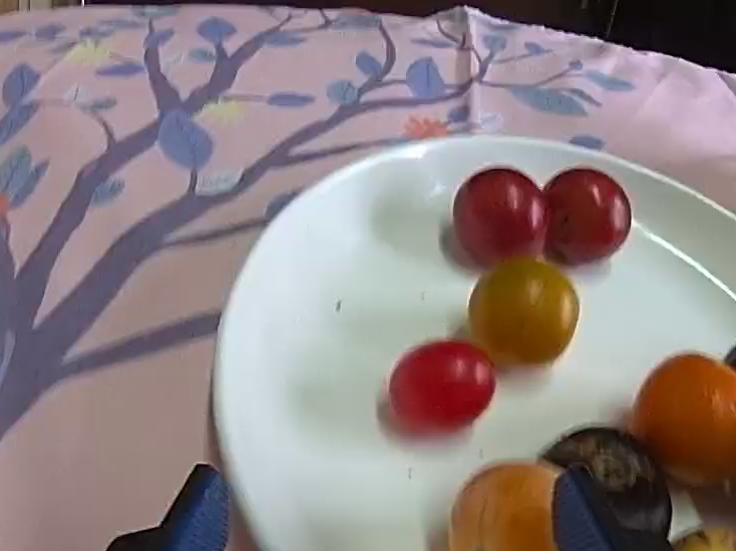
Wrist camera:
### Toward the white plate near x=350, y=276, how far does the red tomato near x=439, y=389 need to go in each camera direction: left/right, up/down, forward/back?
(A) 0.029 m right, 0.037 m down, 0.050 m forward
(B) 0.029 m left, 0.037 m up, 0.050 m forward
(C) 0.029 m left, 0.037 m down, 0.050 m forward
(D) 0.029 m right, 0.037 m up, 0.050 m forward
(B) 0.029 m left, 0.037 m up, 0.050 m forward

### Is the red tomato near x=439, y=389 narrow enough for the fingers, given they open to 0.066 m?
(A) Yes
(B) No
(A) Yes

